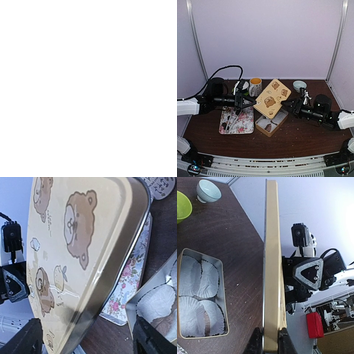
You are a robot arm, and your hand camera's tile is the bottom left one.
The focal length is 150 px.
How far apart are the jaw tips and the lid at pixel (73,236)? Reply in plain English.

Looks like 0.060m.

